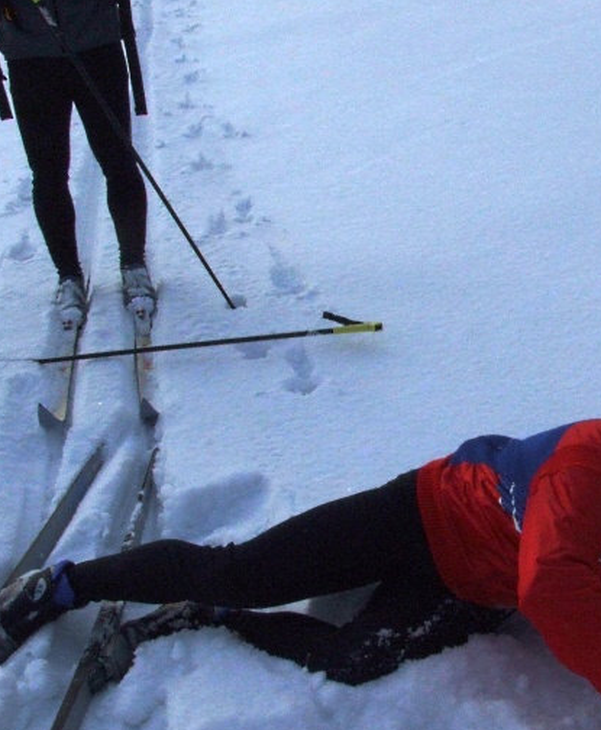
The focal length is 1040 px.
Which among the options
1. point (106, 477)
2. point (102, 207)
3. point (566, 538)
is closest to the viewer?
point (566, 538)

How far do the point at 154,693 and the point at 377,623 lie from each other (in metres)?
0.50

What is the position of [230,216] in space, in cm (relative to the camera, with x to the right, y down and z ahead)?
(-30, -64, 470)

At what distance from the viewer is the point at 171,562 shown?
2.33 meters

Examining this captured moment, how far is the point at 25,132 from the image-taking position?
3656mm

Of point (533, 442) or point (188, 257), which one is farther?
point (188, 257)

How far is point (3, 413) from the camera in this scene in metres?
3.33

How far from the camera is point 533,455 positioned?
208 cm

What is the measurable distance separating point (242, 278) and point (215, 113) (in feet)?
7.59

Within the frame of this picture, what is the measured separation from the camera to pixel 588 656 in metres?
1.79

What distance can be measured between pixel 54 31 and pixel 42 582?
6.26 feet

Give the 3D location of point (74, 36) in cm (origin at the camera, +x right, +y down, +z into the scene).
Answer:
(-72, -105, 357)

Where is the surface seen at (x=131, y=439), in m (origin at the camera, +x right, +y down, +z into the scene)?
(-0.51, 0.23, 3.20)

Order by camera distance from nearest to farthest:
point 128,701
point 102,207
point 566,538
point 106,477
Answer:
point 566,538 < point 128,701 < point 106,477 < point 102,207

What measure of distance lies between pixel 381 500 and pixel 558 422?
2.89 ft

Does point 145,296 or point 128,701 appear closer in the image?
point 128,701

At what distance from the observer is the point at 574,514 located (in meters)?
1.88

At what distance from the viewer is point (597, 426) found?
2.05 meters

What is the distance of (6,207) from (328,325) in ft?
6.79

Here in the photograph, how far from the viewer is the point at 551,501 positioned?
1.93 meters

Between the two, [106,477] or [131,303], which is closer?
[106,477]

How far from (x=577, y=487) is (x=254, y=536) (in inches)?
37.4

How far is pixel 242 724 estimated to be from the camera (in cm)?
206
